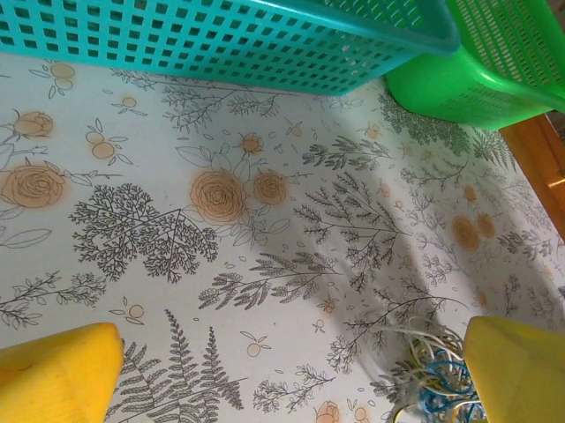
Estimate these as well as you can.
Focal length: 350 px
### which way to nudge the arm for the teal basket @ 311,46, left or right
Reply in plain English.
Right, that's it.

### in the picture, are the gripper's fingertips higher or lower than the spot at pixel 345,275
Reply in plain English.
The gripper's fingertips are lower in the picture.

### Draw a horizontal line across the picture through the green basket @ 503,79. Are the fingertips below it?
Yes.

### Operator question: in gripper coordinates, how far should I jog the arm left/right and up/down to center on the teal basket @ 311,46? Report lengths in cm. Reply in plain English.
Go 2 cm right and 7 cm up.

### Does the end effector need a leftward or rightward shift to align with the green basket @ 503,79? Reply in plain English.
From what I can see, right.

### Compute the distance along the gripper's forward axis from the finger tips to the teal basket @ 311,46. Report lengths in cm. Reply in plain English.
19 cm more.

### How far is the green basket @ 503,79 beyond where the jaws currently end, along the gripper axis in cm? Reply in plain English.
Something like 25 cm.

